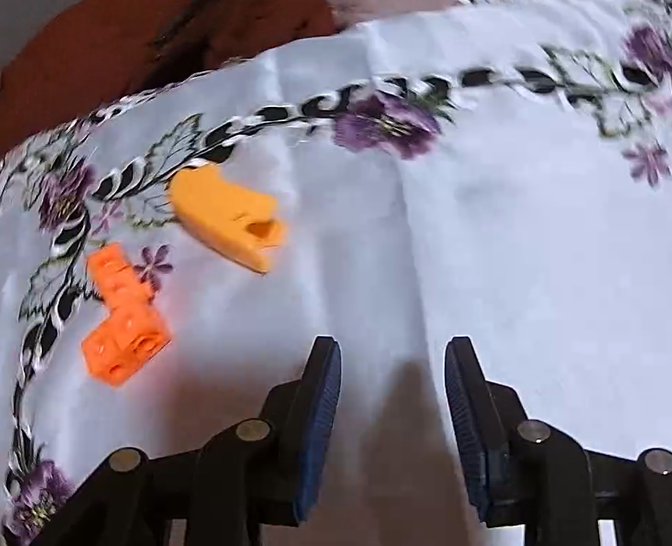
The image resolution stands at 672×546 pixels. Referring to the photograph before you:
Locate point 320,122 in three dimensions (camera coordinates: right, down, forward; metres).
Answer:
(-0.010, -0.087, 0.239)

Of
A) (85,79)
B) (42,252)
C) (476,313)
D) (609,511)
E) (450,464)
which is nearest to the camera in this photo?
(609,511)

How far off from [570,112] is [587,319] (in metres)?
0.13

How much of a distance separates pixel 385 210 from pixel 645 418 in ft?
0.48

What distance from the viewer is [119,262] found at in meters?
0.20

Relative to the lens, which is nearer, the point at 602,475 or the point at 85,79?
the point at 602,475

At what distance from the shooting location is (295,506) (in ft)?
0.23

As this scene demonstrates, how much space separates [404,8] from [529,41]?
179mm

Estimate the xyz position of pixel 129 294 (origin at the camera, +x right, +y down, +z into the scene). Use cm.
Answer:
(-9.7, 1.2, 18.4)

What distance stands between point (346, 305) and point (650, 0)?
373 mm

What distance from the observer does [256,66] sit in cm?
29.2

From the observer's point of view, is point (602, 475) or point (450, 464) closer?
point (602, 475)

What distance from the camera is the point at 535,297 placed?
16.1 centimetres

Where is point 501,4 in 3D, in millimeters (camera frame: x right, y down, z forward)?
(127, -212, 273)

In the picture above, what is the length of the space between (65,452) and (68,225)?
0.15 metres

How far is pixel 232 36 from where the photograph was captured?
17.48 inches

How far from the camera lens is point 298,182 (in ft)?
0.73

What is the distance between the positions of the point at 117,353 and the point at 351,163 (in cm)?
14.9

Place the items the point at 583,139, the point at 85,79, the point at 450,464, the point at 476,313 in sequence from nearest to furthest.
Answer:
1. the point at 450,464
2. the point at 476,313
3. the point at 583,139
4. the point at 85,79

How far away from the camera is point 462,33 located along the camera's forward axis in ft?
0.85

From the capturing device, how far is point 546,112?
0.682 ft

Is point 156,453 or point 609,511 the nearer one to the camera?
point 609,511

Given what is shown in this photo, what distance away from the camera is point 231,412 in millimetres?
168
